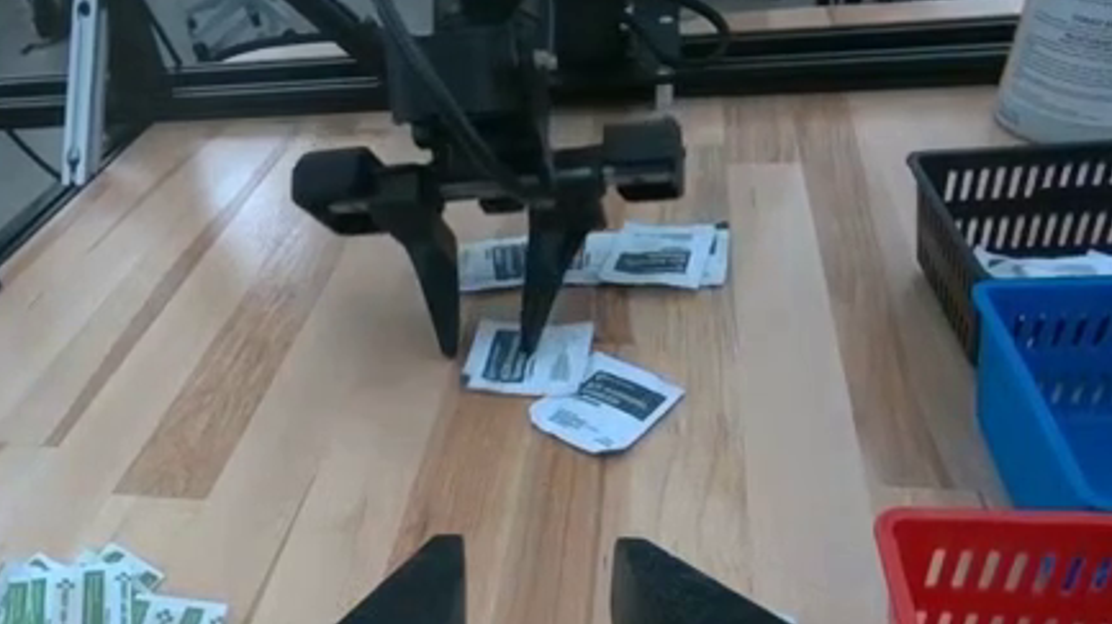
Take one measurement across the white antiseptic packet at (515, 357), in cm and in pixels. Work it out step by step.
True span ≈ 5.7 cm
Edge pixels: (469, 355), (589, 361)
Apparent span = √((589 − 469)² + (361 − 355)²) = 120 px
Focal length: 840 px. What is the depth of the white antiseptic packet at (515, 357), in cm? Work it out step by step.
Depth = focal length × true span ÷ apparent span = 840 × 5.7 ÷ 120 = 39.9 cm
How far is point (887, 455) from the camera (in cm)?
32.1
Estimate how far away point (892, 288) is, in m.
0.398
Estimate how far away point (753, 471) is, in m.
0.324
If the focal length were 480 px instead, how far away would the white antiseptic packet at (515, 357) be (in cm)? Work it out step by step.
Depth = focal length × true span ÷ apparent span = 480 × 5.7 ÷ 120 = 22.8 cm
